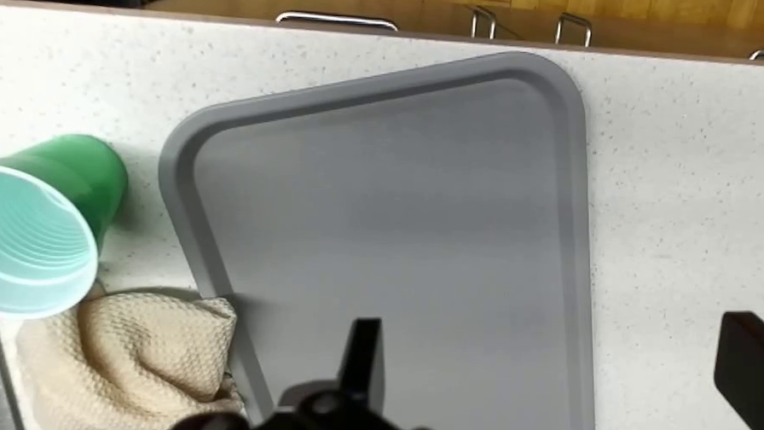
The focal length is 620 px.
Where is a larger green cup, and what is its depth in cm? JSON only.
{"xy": [8, 216], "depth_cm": 39.3}
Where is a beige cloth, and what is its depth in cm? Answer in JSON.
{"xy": [123, 359], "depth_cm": 44.4}
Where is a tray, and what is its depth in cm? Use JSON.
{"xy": [377, 197], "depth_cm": 47.2}
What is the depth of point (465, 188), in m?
0.478
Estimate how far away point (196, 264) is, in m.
0.466
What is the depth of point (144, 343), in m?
0.453
